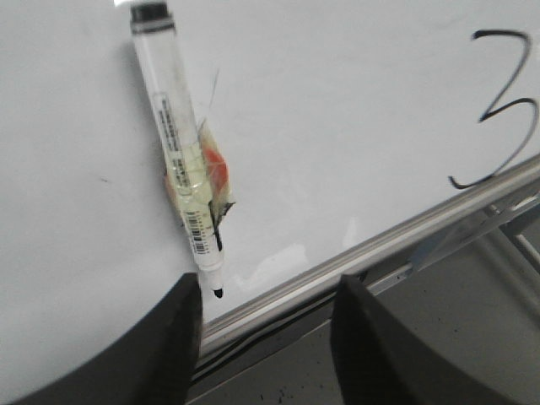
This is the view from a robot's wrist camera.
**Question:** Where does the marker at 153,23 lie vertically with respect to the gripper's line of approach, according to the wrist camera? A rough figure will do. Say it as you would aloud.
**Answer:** Three inches up

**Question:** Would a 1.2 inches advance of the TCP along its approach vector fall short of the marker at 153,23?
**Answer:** Yep

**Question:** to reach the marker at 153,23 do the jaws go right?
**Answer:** Nope

